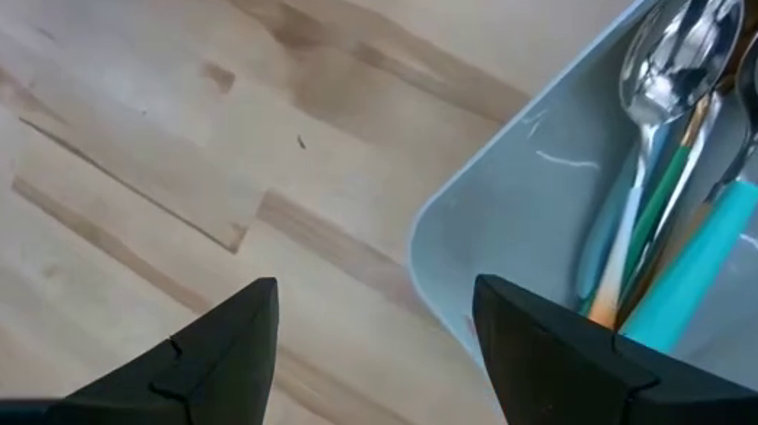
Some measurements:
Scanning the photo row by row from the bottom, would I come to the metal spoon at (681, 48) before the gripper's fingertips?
No.
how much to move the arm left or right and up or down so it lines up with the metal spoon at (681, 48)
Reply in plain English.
11.4 cm right and 5.5 cm up in the tool frame.
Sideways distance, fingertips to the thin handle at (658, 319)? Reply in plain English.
Estimate: 11.3 cm right.
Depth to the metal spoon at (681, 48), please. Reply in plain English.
About 17.2 cm.
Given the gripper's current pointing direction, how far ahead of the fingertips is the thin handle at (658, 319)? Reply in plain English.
Close to 6.2 cm.
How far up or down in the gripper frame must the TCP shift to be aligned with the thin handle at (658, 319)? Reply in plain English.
You need 4.4 cm down.
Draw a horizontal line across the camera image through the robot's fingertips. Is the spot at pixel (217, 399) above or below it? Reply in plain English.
In the camera image, the spot at pixel (217, 399) is below the robot's fingertips.
